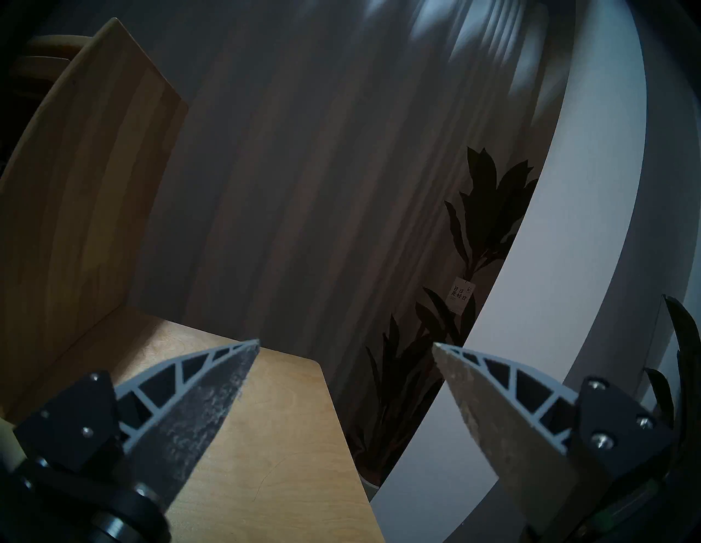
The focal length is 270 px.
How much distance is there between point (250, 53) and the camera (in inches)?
34.93

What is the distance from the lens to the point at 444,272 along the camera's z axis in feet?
4.142

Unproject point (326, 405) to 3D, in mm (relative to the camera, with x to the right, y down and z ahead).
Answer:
(-35, 240, 453)

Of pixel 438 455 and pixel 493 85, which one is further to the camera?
pixel 493 85

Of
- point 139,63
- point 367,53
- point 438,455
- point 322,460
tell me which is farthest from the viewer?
point 367,53

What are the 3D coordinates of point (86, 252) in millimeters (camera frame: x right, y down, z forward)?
(-329, -21, 284)

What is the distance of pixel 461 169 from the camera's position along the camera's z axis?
120.2 centimetres

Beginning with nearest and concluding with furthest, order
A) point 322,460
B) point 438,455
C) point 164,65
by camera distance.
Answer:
1. point 322,460
2. point 438,455
3. point 164,65

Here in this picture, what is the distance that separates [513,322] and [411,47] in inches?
47.95

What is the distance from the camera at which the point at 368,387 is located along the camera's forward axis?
4.183 ft

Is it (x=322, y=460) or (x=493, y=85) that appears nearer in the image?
(x=322, y=460)

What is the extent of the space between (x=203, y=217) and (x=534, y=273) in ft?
3.396

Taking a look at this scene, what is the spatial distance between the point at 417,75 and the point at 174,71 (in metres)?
0.983

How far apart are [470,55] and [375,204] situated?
87.4 centimetres

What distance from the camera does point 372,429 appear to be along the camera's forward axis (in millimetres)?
1183

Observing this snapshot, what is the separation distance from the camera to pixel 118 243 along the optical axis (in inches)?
14.59

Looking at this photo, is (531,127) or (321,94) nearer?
(321,94)

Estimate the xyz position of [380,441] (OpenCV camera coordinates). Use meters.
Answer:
(0.140, 0.716, 1.044)

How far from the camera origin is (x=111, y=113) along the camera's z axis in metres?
0.232

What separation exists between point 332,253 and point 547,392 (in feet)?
3.472

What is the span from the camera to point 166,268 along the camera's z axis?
95.7 cm

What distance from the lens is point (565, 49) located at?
115.5 cm

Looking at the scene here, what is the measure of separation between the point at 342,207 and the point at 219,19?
2.929 feet
